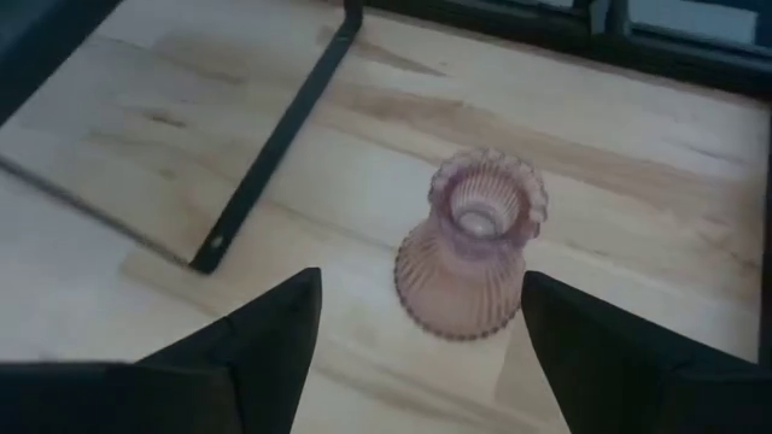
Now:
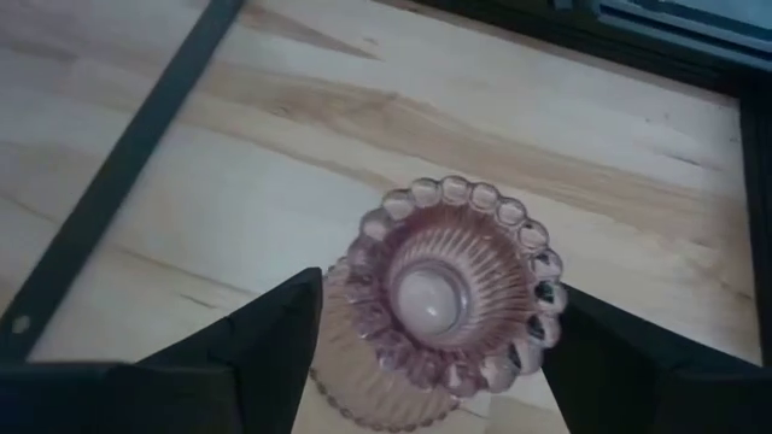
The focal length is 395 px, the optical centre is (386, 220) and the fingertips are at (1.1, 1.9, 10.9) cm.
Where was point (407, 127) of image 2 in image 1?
[470, 126]
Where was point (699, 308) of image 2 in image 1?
[705, 271]
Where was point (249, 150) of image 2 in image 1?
[356, 141]
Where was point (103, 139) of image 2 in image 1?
[261, 133]
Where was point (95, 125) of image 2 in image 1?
[253, 127]
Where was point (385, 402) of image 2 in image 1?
[453, 311]
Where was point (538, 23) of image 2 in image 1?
[580, 45]
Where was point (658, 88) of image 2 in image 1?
[689, 95]
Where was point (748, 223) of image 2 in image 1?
[764, 206]
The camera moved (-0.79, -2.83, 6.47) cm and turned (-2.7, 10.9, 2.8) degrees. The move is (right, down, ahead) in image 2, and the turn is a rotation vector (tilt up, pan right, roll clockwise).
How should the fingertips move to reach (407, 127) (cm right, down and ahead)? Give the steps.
Same point in image 1: (470, 126)
Lens distortion: small
Corrected for the turn = (470, 126) rotated by (2.7, -10.9, -2.8) degrees = (389, 106)
Disparity in y = 106 - 127 = -21 px
Pixels from centre = 106 - 220 = -114 px
Depth = (focal length · move down - pixels from centre · move ahead) / disparity = (395 · (-2.83) - (-114) · 6.47) / (-21) = (-1117.85 - (-737.58)) / (-21) = -380.27 / (-21) = 18.1 cm
Right of the camera = (x - centre x) · depth / focal length = (407 - 386) · 18.1 / 395 = 1.0 cm
Down from the camera = (y - centre y) · depth / focal length = (127 - 220) · 18.1 / 395 = -4.3 cm
Offset = (right, down, depth) - fingertips = (1.0, -4.3, 18.1) - (1.1, 1.9, 10.9) = (-0.1, -6.2, 7.2) cm
Between the fingers? no
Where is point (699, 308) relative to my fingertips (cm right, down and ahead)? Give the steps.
Same point in image 1: (705, 271)
Lens distortion: small
Corrected for the turn = (705, 271) rotated by (2.7, -10.9, -2.8) degrees = (597, 235)
Disparity in x = 597 - 699 = -102 px
Pixels from centre = 597 - 386 = 211 px
Depth = (focal length · move right - pixels from centre · move ahead) / disparity = (395 · (-0.79) - 211 · 6.47) / (-102) = (-312.05 - 1365.17) / (-102) = -1677.22 / (-102) = 16.4 cm
Right of the camera = (x - centre x) · depth / focal length = (699 - 386) · 16.4 / 395 = 13.0 cm
Down from the camera = (y - centre y) · depth / focal length = (308 - 220) · 16.4 / 395 = 3.7 cm
Offset = (right, down, depth) - fingertips = (13.0, 3.7, 16.4) - (1.1, 1.9, 10.9) = (11.9, 1.8, 5.5) cm
Between the fingers? no
